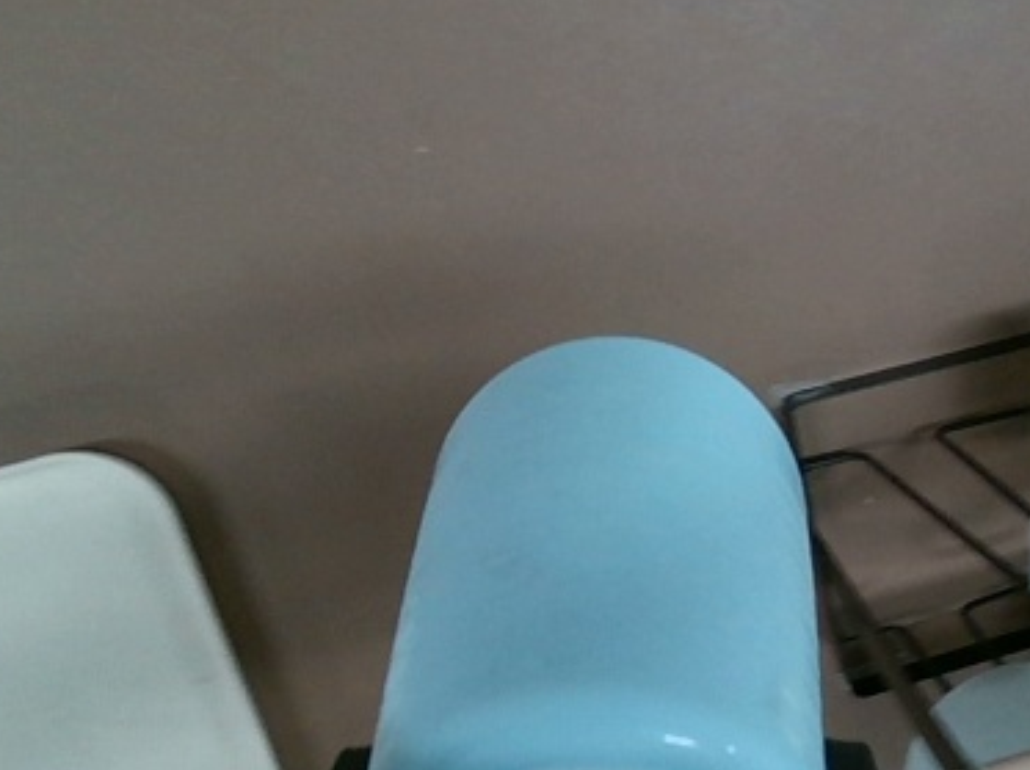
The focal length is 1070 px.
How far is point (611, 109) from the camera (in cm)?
38.2
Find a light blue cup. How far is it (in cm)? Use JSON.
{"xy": [597, 666], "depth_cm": 12.3}
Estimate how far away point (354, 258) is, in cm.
38.3
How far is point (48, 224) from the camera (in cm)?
36.8
